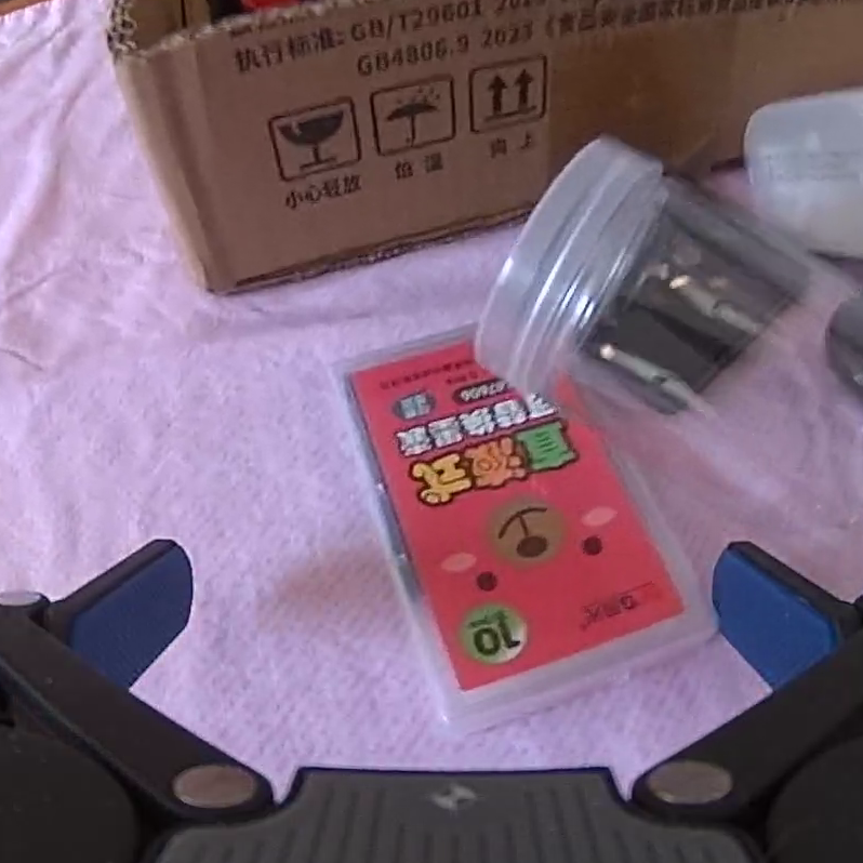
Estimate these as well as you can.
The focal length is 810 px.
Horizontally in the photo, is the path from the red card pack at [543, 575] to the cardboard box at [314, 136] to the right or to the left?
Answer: left
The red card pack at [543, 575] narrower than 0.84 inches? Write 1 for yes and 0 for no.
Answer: 0
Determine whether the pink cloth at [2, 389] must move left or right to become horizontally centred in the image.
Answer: right
